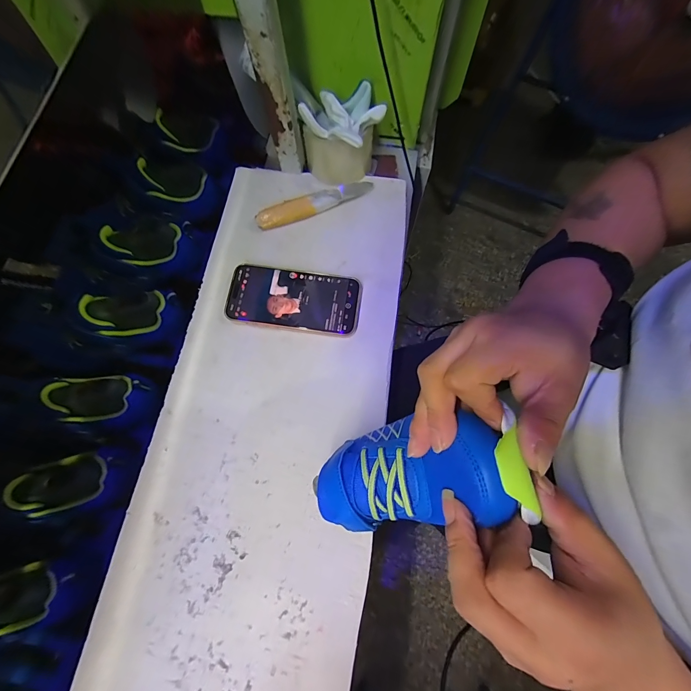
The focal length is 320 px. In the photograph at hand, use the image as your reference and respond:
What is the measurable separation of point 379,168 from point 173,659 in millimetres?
640

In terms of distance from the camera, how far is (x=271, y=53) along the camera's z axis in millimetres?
327

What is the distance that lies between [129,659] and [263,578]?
0.148 meters

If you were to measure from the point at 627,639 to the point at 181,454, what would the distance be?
39.0cm

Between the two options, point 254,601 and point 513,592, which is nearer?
point 513,592

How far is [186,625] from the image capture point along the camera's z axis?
13.00 inches

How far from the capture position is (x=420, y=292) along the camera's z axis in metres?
1.303

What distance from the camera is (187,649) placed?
0.324 metres

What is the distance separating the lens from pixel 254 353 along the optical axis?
0.401 meters

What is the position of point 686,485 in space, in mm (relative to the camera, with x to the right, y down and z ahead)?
(219, 90, 207)

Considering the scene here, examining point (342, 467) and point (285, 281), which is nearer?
point (342, 467)

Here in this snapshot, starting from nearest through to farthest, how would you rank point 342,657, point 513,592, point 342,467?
point 513,592, point 342,467, point 342,657

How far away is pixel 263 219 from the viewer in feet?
1.436

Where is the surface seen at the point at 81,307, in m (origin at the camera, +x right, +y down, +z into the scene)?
(-0.323, -0.047, 0.394)

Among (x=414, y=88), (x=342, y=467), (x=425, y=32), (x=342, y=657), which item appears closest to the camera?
(x=342, y=467)

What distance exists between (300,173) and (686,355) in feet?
1.549

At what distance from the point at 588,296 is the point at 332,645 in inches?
15.51

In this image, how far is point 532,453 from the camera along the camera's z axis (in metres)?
0.170

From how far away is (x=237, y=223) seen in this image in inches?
18.15

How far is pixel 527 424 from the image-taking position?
0.179 metres

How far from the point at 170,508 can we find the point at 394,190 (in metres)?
0.501

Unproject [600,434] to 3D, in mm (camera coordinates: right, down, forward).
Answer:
(223, 78, 282)

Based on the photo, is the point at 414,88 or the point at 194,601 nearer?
the point at 194,601
